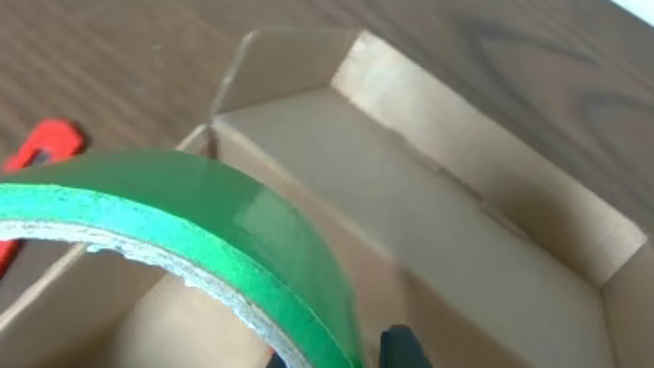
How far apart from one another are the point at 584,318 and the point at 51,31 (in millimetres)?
324

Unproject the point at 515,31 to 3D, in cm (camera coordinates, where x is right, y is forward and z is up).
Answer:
(13.2, 39.9, 10.6)

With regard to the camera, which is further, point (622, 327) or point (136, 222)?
point (622, 327)

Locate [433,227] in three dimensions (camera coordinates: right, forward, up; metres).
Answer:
(0.048, 0.263, -0.019)

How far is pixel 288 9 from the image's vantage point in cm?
37.4

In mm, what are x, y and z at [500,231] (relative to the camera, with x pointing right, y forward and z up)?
(92, 306, -25)

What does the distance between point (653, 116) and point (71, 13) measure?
0.380m

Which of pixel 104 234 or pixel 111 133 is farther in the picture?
pixel 111 133

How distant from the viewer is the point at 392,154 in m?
0.307

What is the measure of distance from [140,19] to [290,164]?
0.178 metres

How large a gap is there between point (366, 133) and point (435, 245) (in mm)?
84

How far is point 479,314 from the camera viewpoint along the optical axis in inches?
8.69

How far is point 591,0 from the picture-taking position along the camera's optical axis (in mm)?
424

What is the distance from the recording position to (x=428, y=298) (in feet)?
0.719

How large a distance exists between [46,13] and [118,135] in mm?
91

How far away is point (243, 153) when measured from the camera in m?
0.232

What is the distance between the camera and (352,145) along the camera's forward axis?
0.287m

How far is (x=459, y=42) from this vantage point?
38.7 cm

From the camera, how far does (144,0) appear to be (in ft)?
1.179

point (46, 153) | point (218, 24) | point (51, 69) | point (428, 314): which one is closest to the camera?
point (428, 314)

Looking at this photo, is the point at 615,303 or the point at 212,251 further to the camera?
the point at 615,303

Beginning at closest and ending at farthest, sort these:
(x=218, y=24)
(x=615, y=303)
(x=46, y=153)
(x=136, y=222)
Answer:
(x=136, y=222) < (x=615, y=303) < (x=46, y=153) < (x=218, y=24)
